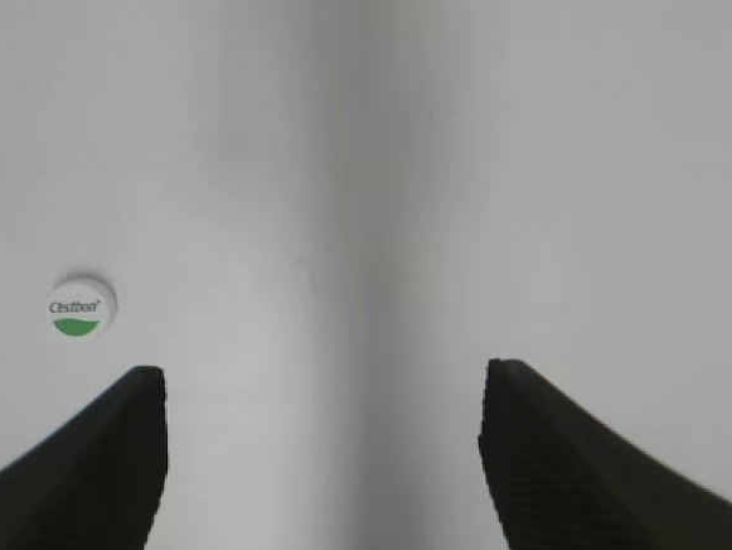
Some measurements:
camera-to-cap distance (centimeters) ... 30
gripper opening for the cap (centimeters) ... 3
